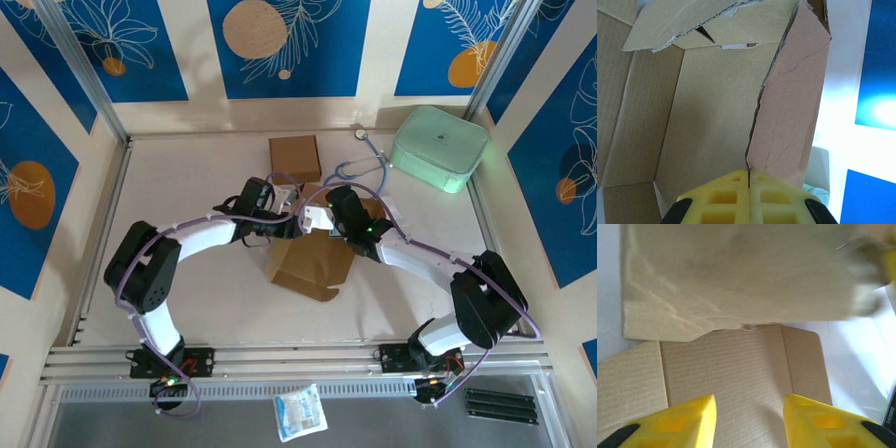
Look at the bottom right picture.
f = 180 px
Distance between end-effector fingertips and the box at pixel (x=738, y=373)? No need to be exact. 0.09 m
